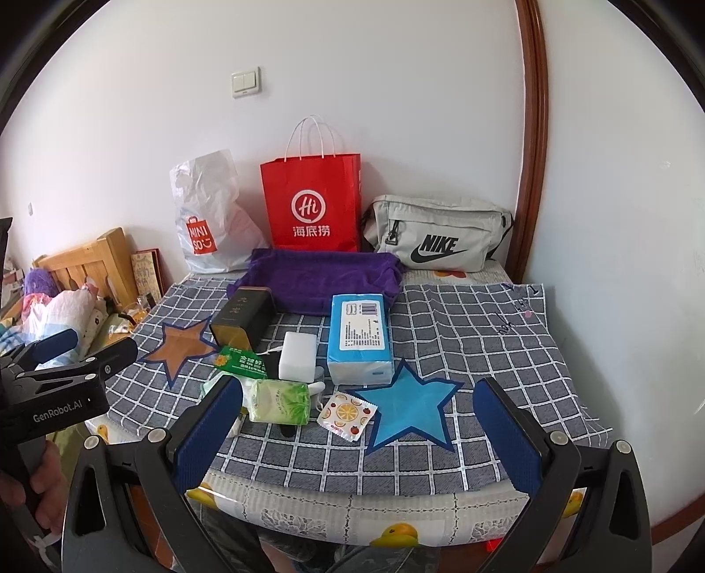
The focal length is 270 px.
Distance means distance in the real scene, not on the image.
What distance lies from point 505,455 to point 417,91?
76.8 centimetres

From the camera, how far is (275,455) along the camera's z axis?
0.962 ft

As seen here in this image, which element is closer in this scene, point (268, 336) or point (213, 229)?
point (268, 336)

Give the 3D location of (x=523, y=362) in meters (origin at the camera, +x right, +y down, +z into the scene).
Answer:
(0.286, 0.109, 0.400)

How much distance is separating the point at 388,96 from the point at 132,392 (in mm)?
870

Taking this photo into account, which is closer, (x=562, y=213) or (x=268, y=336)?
(x=268, y=336)

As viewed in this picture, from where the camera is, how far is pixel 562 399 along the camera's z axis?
0.319 meters

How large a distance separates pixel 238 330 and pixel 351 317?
18.9cm

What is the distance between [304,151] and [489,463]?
0.782 meters

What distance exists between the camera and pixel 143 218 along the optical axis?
0.755m

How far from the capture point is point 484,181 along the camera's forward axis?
66.5 cm

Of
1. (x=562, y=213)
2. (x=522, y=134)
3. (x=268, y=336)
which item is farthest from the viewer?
(x=522, y=134)

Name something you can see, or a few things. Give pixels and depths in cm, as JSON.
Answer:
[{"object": "blue star", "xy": [410, 410], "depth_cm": 34.4}, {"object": "fruit-print sachet", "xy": [347, 413], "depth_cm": 34.3}]

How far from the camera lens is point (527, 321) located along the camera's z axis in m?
0.491

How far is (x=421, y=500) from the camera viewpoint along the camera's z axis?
9.62 inches

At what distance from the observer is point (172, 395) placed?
1.153ft

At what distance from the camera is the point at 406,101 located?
1.841 ft

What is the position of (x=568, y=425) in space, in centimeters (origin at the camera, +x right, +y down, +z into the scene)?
(31.0, 18.4, 27.8)
